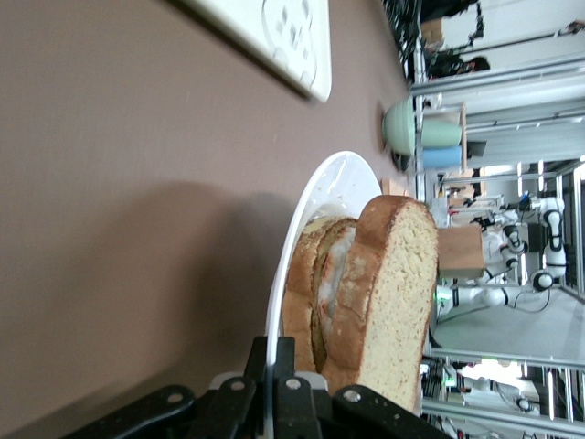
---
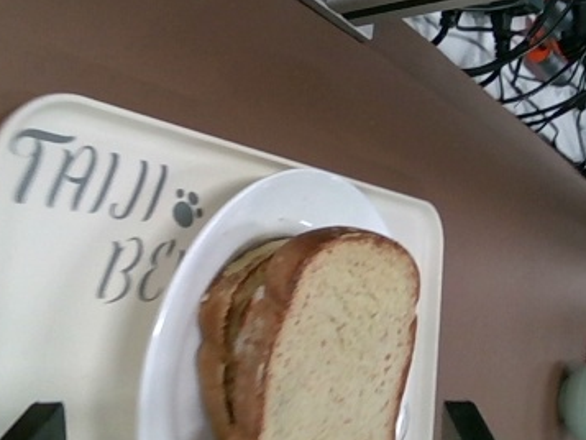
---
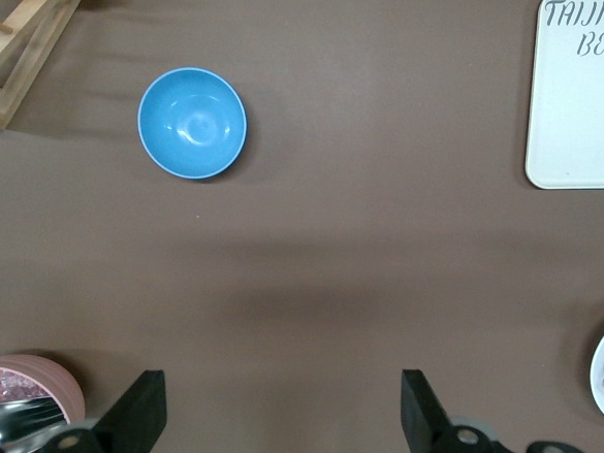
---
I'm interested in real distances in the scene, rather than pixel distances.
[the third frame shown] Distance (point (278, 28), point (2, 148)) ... 0.414 metres
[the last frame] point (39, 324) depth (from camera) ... 0.602 metres
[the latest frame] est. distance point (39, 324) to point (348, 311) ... 0.463 metres
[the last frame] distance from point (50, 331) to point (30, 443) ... 0.162 metres
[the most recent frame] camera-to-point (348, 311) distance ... 0.594 metres
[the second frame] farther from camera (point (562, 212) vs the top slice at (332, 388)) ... point (562, 212)
